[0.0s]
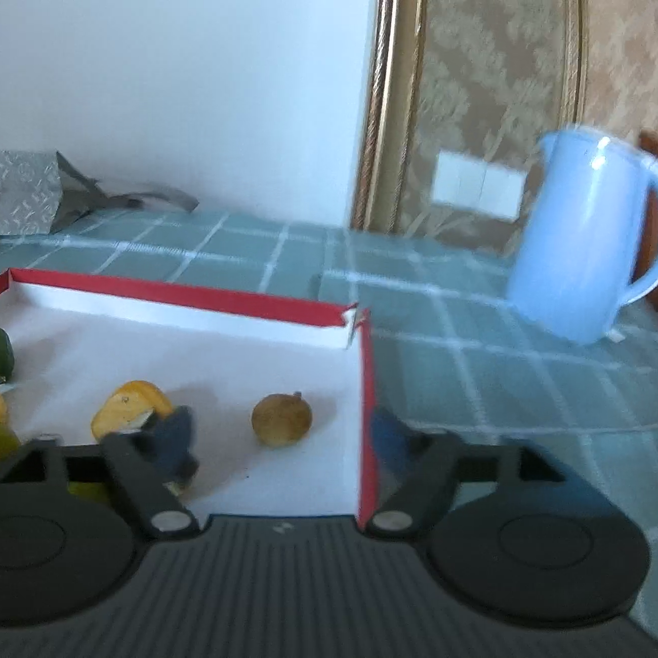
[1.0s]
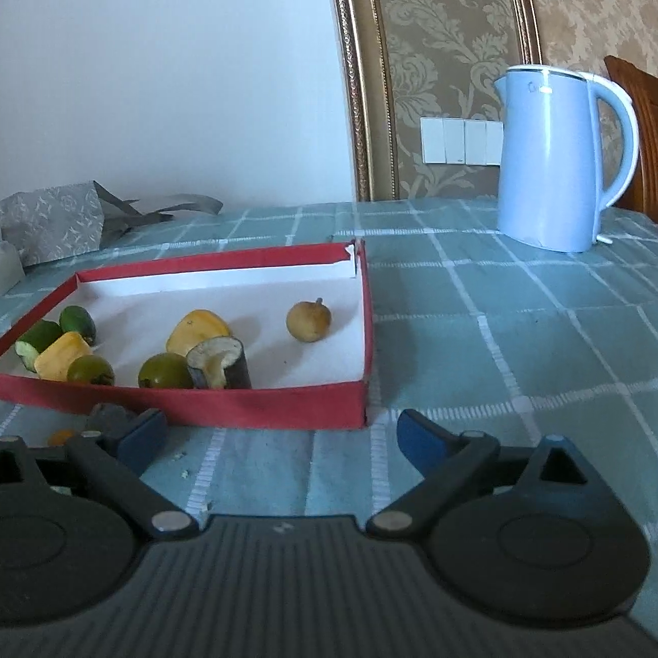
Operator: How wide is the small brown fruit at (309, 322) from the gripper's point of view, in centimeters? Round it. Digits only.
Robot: 3
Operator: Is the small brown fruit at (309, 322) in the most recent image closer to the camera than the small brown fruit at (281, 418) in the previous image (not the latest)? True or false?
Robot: False.
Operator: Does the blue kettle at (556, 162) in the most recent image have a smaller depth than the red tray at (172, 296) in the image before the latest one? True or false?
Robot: False.
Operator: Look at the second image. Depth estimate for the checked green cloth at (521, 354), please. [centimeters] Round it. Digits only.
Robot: 23
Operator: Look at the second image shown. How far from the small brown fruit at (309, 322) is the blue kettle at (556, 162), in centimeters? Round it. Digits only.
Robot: 38
